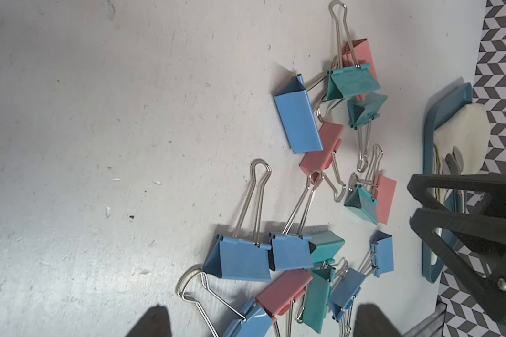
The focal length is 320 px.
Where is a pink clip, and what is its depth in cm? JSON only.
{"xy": [317, 161], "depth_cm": 28.0}
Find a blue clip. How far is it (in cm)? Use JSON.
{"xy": [294, 107], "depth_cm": 24.3}
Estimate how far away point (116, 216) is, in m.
0.170
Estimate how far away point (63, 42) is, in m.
0.144
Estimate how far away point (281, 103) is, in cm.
24.2
